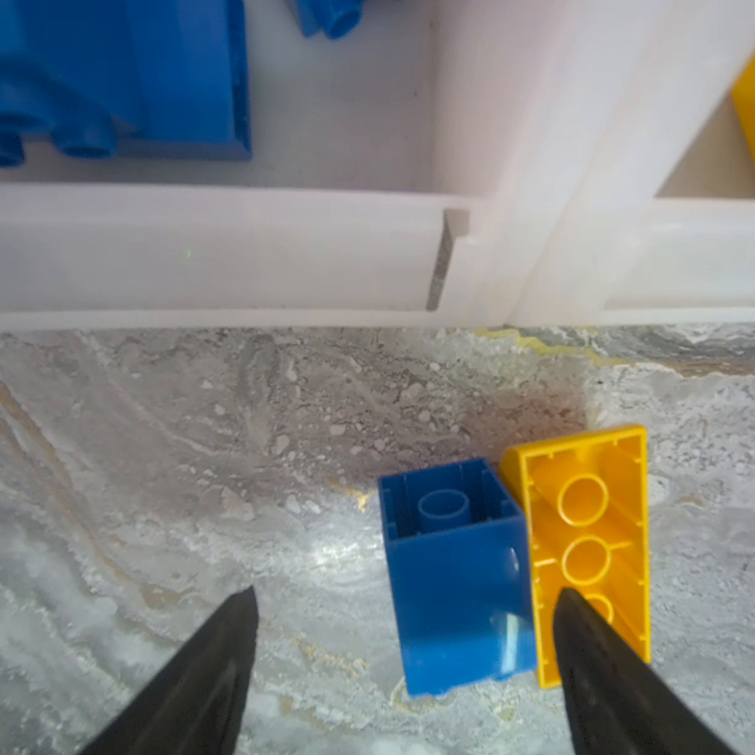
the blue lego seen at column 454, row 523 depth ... 3.8 inches
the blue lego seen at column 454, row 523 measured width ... 1.2 inches
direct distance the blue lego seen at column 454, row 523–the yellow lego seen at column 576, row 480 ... 1.3 inches
